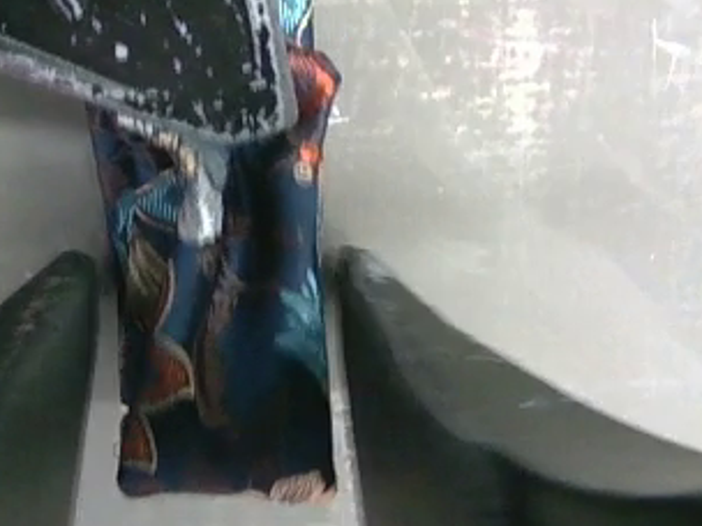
Q: Tell me how far it is between the surface at column 566, row 305 and the surface at column 412, row 236. Round it.
A: 3 cm
Q: does the surface at column 296, row 8 sit closer to the lens than the surface at column 412, row 236 does
A: Yep
Q: I'm checking: the surface at column 287, row 227 further than 30 cm from the camera?
A: Nope
Q: Say whether the surface at column 172, row 238 is located less than 30 cm from the camera that shot this.
A: Yep
Q: What's the distance to the surface at column 566, row 305 from the camera position? Round it.
A: 16 cm
Q: Report the point-to-point distance between the surface at column 677, row 294 and the surface at column 172, row 238. Round it.
A: 9 cm
